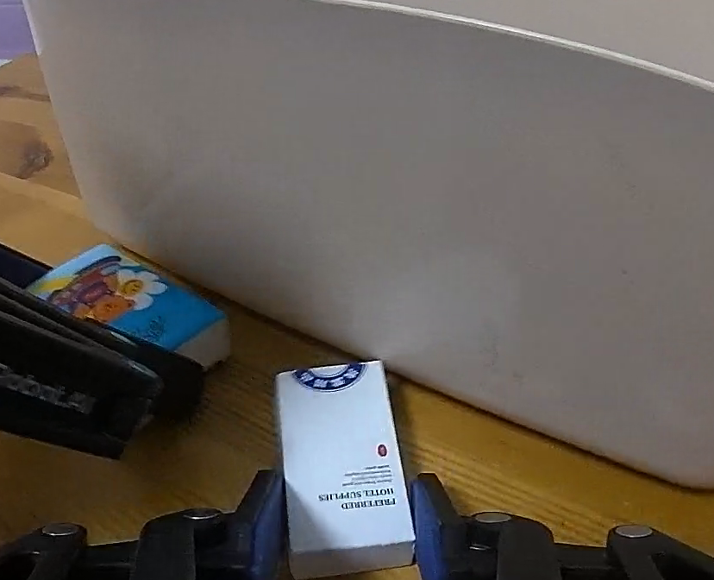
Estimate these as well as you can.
Is the spot at pixel (181, 233) or the spot at pixel (34, 230) the nearer one?
[a] the spot at pixel (181, 233) [b] the spot at pixel (34, 230)
Answer: a
How far from the camera would you say the spot at pixel (430, 3) is?
[a] 0.305 m [b] 0.145 m
Answer: a
Which is further into the scene, the spot at pixel (67, 399) or the spot at pixel (224, 136)?
[a] the spot at pixel (67, 399) [b] the spot at pixel (224, 136)
Answer: b
Estimate depth: the spot at pixel (15, 274).
[a] 0.089 m [b] 0.189 m
Answer: b
If you stretched a string from the spot at pixel (34, 230) straight to the spot at pixel (67, 399), how long would it be?
[a] 0.397 m [b] 0.271 m [c] 0.185 m
Answer: c
